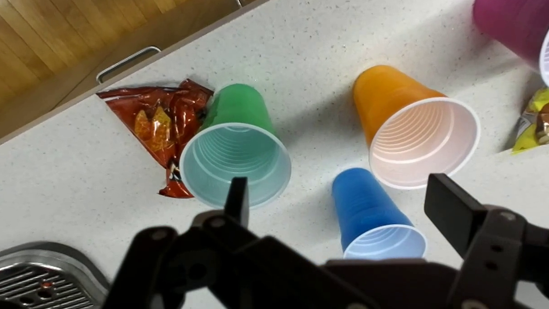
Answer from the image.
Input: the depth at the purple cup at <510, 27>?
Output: 10.8 inches.
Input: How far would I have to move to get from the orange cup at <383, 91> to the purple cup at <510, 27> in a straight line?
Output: 4.4 inches.
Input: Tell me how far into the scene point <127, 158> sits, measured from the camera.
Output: 15.6 inches.
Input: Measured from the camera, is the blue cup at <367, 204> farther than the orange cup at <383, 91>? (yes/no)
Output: Yes.
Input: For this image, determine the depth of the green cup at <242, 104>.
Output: 11.4 inches.
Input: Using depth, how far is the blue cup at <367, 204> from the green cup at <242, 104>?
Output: 7.0 inches.
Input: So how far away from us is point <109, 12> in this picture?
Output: 42.6 inches.
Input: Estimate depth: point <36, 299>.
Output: 18.8 inches.
